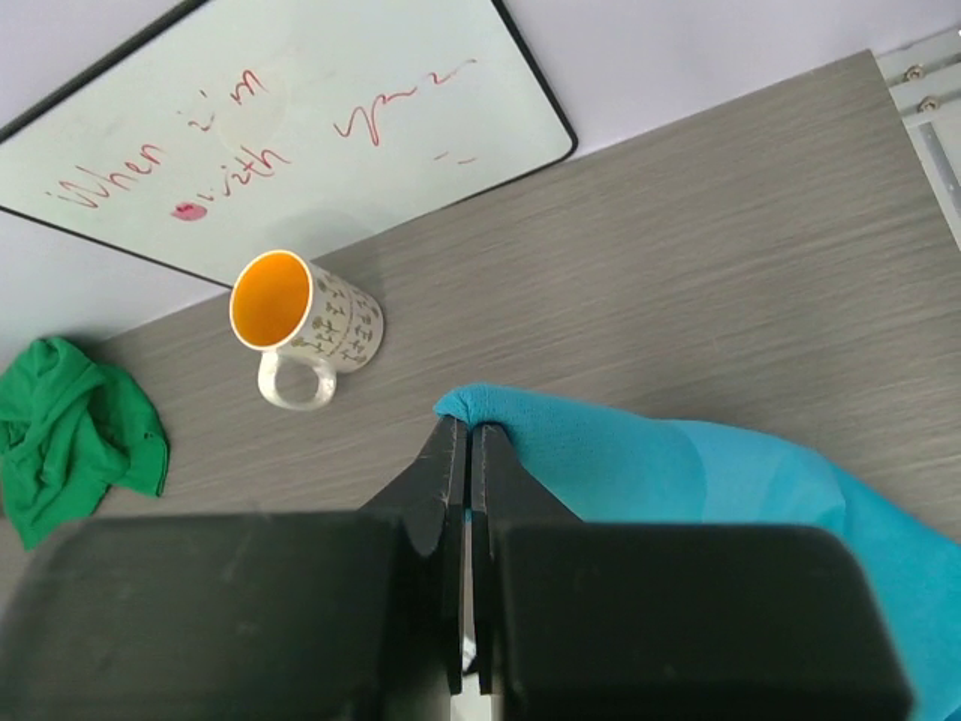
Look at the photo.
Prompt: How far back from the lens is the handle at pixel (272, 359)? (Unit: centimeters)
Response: Around 48.9 cm.

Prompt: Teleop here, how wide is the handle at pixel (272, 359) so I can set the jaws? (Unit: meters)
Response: Around 0.048 m.

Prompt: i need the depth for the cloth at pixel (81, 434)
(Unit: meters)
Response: Around 0.645 m.

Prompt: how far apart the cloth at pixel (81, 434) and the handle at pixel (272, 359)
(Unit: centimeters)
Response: Around 32.2 cm.

